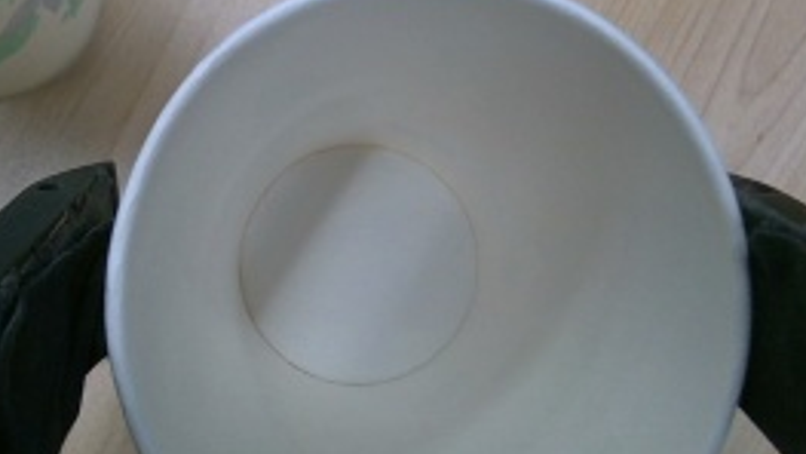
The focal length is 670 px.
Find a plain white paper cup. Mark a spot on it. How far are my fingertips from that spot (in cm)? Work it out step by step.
Where the fingertips would meet: pixel (378, 234), depth: about 11.4 cm
Plain white paper cup: pixel (528, 130), depth: about 10.0 cm
Ahead = object depth - fingertip depth = 10.0 - 11.4 = -1.4 cm
Right of the fingertips: about 2.2 cm
Down from the fingertips: about -1.6 cm
Distance = sqrt(ahead^2 + right^2 + down^2) = sqrt((-1.4)^2 + 2.2^2 + (-1.6)^2) = 3.1 cm
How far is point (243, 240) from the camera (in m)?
0.150
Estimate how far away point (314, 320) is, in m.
0.150
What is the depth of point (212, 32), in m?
0.154
